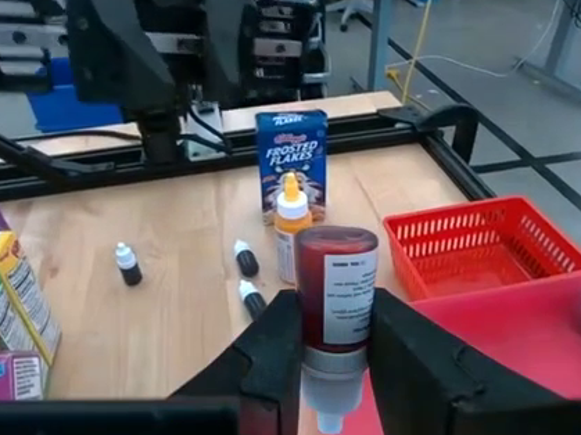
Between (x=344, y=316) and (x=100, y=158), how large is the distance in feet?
2.012

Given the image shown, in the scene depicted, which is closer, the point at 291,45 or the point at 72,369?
the point at 291,45

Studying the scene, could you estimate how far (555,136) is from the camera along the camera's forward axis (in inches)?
91.07

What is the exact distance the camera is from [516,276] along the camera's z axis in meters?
0.442

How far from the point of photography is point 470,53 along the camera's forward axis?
128.99 inches

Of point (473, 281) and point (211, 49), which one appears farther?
point (473, 281)

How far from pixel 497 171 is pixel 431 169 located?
1687 millimetres

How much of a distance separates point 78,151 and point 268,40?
46.8 cm

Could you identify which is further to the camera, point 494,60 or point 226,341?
point 494,60

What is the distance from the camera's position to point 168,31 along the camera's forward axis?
24.7cm

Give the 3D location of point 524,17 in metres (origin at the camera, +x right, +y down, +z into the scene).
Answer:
(2.004, -1.712, 3.876)

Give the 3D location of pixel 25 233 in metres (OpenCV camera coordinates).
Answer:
(-0.318, 0.019, 0.532)

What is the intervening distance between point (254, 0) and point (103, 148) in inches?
18.31

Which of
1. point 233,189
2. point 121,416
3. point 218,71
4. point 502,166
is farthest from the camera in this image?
point 502,166

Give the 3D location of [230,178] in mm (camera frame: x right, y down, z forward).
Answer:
(-81, -53, 608)

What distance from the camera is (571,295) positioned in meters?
0.364

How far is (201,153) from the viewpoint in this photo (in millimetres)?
619

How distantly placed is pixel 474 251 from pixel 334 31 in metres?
3.560

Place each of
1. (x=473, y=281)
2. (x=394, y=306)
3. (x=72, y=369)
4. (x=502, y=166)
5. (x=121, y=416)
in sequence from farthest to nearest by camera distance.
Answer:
1. (x=502, y=166)
2. (x=473, y=281)
3. (x=72, y=369)
4. (x=394, y=306)
5. (x=121, y=416)

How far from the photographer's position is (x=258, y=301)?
1.352ft

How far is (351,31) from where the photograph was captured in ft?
11.988

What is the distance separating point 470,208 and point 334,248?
1.300 ft

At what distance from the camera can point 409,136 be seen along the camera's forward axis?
0.647 meters
